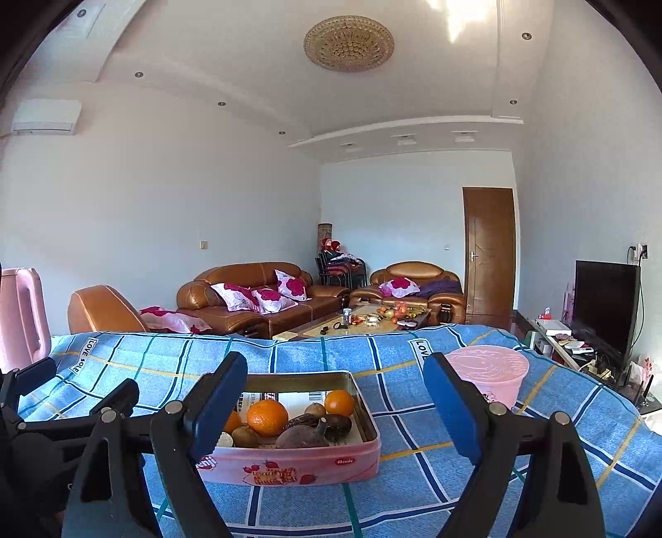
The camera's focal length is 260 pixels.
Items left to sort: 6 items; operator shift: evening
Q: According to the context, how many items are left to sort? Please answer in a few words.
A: 6 items
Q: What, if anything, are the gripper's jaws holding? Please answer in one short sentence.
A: The gripper's jaws are not holding anything.
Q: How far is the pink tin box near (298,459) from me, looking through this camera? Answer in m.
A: About 0.17 m
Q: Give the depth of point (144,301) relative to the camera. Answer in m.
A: About 1.97 m
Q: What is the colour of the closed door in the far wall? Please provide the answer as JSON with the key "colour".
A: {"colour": "brown"}
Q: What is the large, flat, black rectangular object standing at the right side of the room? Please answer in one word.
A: Television
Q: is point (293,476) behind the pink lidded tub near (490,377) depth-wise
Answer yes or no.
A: No
